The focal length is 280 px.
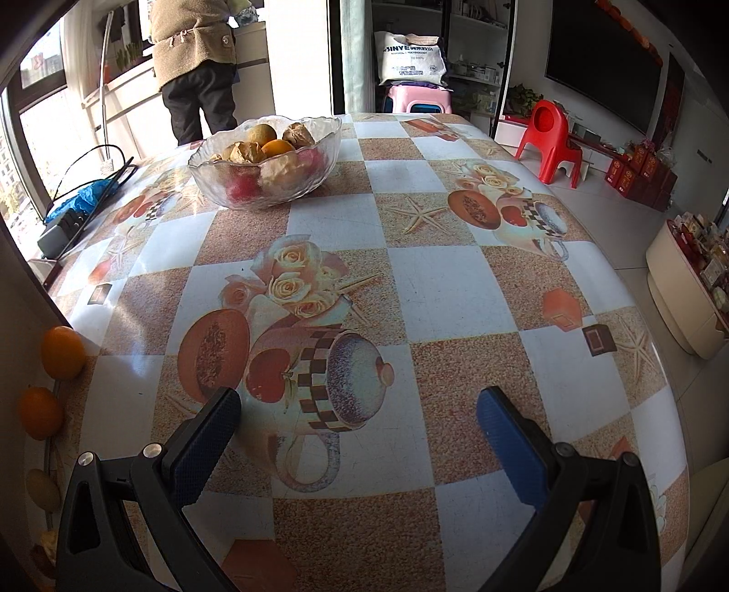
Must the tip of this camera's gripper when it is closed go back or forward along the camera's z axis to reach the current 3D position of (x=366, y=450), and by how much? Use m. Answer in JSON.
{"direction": "back", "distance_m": 0.029}

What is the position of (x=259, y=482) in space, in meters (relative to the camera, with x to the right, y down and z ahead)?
(-0.039, 0.069, 0.092)

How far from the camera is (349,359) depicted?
12.5 centimetres

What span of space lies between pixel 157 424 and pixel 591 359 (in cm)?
23.1

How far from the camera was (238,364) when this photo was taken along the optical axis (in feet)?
0.404

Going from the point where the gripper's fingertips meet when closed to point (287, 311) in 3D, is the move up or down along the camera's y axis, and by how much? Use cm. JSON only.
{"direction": "up", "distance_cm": 3.4}

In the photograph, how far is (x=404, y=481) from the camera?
0.306ft

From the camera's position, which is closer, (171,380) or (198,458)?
(198,458)

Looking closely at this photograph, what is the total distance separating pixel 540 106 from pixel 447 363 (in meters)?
2.018

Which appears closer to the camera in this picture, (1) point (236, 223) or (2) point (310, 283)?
(2) point (310, 283)

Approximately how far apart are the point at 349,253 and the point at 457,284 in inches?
2.59

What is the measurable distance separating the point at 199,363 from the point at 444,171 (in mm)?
246

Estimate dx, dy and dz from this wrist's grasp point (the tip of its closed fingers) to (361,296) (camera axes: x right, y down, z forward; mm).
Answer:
(2, -42, 16)

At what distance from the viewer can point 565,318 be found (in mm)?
133

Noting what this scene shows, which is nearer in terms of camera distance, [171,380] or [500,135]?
[171,380]

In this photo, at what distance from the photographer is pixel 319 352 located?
12.7cm

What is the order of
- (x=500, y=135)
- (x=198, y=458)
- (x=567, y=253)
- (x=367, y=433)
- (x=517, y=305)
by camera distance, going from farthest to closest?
(x=500, y=135) → (x=567, y=253) → (x=517, y=305) → (x=367, y=433) → (x=198, y=458)

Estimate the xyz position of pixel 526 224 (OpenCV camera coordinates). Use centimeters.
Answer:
(13.0, -6.7, 18.1)

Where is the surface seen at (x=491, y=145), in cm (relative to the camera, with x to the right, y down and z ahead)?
(16.5, -20.3, 27.2)

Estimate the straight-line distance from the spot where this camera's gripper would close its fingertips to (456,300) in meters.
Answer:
0.068

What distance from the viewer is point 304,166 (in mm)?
172

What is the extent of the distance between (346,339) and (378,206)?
0.367ft

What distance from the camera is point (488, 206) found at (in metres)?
0.195

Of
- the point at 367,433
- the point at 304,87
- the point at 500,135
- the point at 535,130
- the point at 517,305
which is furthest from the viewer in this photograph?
the point at 500,135

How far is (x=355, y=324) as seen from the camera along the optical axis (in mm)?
136

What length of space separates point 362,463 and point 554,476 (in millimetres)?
71

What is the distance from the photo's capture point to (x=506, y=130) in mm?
1444
